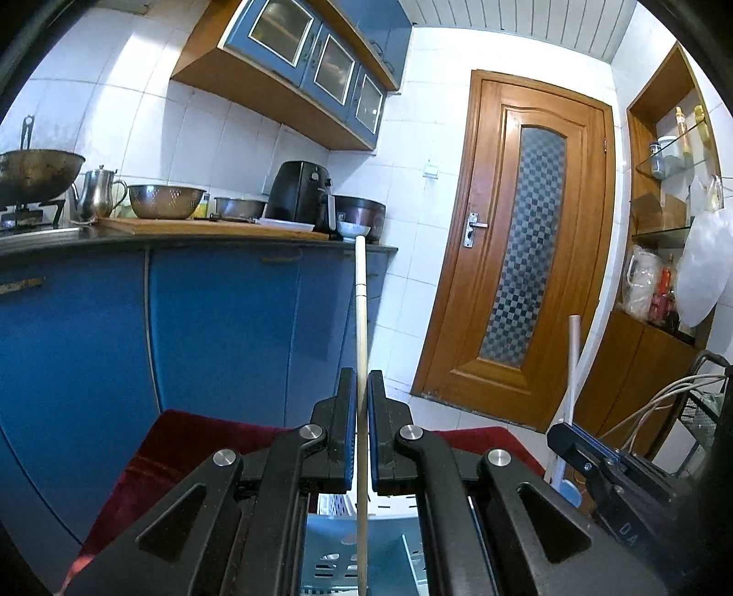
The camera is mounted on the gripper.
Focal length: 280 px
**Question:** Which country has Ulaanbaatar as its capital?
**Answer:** Mongolia

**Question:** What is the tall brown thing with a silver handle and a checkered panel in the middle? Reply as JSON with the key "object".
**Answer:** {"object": "door"}

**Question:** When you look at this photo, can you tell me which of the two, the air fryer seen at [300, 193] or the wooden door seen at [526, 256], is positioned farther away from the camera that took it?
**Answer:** That's the wooden door.

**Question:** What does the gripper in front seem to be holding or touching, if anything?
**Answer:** A thin, pale wooden stick

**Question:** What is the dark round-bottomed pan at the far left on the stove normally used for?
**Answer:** It is normally used for frying or stir-frying food.

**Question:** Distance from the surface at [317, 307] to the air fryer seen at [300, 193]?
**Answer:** 0.440 m

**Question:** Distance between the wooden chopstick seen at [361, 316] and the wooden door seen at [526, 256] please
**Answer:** Straight line: 1.355 m.

